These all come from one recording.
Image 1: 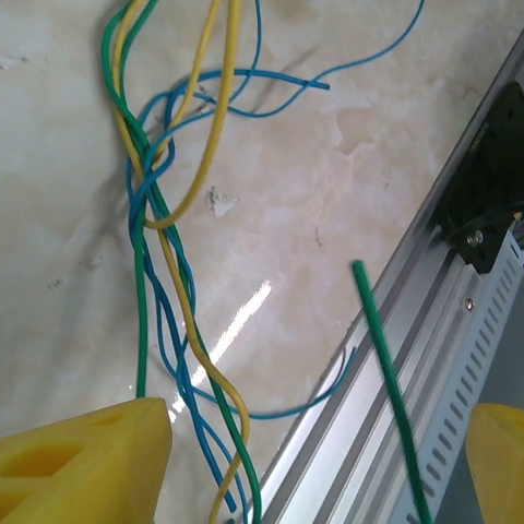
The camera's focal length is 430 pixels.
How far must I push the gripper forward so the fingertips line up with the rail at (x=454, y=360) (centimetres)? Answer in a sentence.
In the gripper's forward direction, the gap from the tips to the rail at (x=454, y=360) measures 17.5cm.

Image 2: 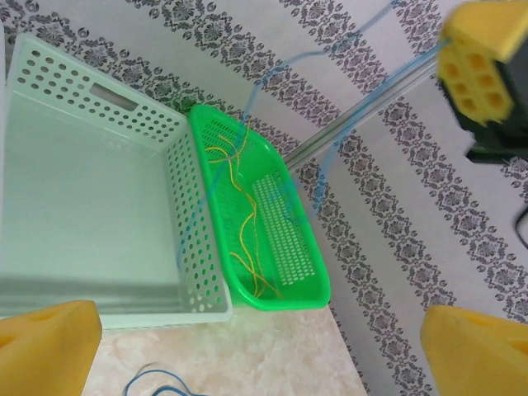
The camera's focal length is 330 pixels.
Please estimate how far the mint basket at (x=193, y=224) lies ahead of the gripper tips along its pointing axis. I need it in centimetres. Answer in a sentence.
The along-axis distance from the fingertips to the mint basket at (x=193, y=224) works out to 33.6cm.

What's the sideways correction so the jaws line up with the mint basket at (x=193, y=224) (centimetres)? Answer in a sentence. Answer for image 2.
I need to move sideways to line up with the mint basket at (x=193, y=224), and the move is 9.6cm left.

